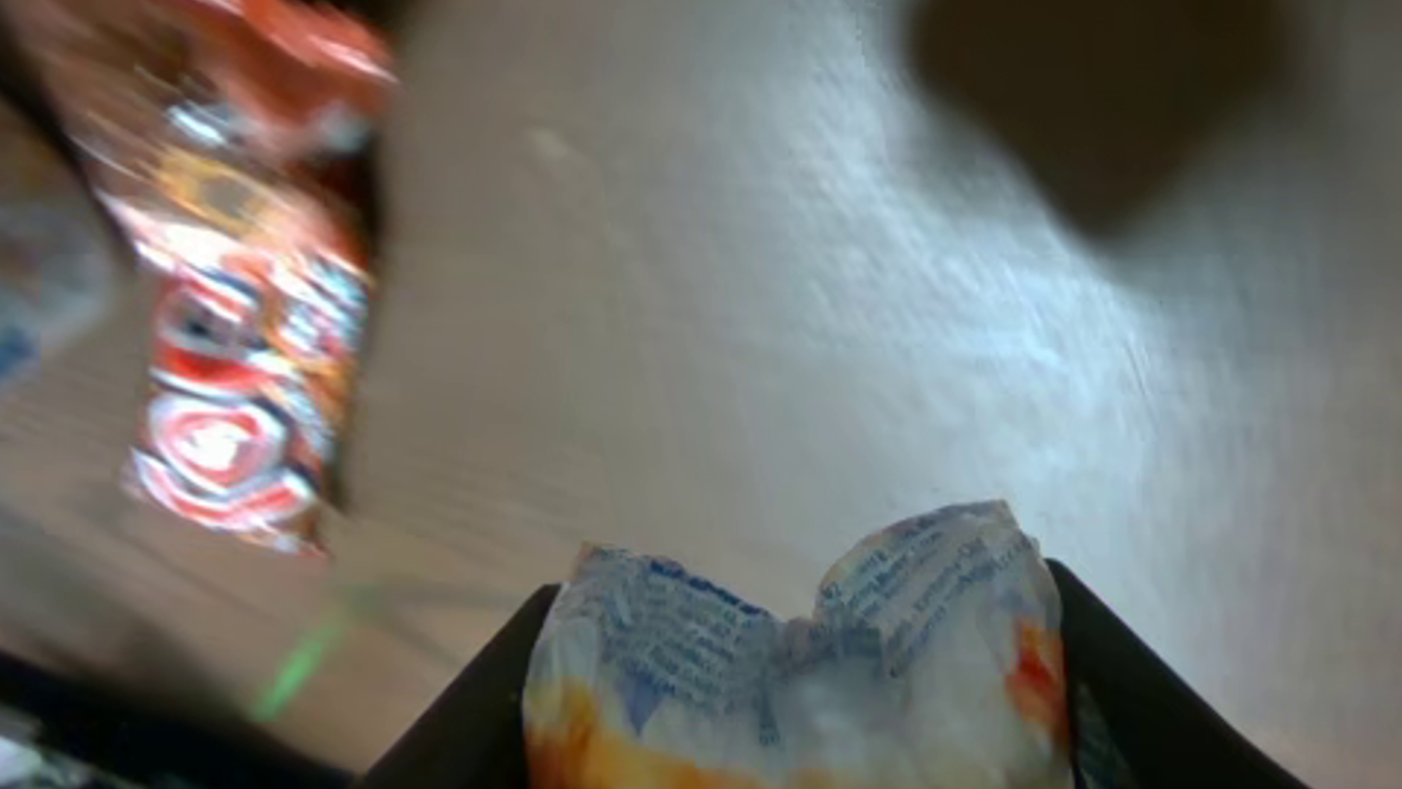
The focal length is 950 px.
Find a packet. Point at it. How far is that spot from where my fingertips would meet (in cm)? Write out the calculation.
Where the fingertips would meet: pixel (778, 657), depth: about 9.5 cm
Packet: pixel (857, 723), depth: about 7.0 cm
Ahead = object depth - fingertip depth = 7.0 - 9.5 = -2.5 cm
Right of the fingertips: about 0.6 cm
Down from the fingertips: about -0.4 cm
Straight-line distance = sqrt(ahead^2 + right^2 + down^2) = sqrt((-2.5)^2 + 0.6^2 + (-0.4)^2) = 2.6 cm
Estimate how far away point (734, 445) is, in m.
0.179
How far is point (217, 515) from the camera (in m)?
0.215
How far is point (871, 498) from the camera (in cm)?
17.4
